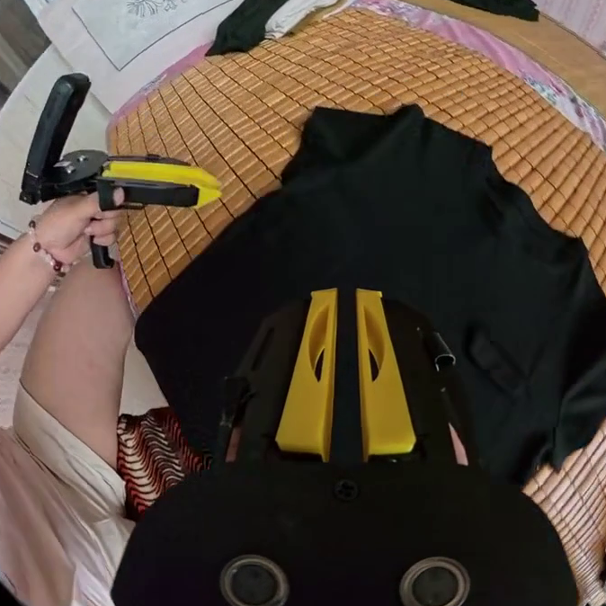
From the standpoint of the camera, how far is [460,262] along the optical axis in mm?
264

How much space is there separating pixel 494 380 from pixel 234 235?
38.7 centimetres

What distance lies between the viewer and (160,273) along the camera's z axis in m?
0.373

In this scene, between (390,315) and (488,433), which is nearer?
(390,315)

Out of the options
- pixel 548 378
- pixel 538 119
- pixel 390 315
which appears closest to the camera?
pixel 390 315

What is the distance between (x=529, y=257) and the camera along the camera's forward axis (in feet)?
0.788

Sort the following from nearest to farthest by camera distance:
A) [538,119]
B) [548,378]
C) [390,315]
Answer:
[390,315], [548,378], [538,119]

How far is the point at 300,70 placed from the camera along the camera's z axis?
402mm

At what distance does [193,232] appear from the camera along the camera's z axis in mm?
369

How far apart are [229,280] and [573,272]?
48.0 centimetres

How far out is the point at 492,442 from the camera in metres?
0.217

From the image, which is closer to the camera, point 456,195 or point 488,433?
point 488,433

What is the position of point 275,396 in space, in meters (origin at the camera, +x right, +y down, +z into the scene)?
(-0.009, 0.028, 0.072)

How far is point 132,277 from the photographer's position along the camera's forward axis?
0.393m

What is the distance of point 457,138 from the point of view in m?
0.283

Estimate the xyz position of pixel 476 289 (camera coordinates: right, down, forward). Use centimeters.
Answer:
(20.7, -1.6, 25.4)

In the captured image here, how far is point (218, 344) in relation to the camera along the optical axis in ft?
1.053

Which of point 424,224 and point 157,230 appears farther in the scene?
point 157,230

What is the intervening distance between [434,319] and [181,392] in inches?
13.80

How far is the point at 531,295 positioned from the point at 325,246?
27.7cm

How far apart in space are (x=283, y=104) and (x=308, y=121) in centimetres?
9.4

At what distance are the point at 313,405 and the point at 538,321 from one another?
0.331 meters

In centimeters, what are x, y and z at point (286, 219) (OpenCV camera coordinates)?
(-2.4, -10.9, 32.5)
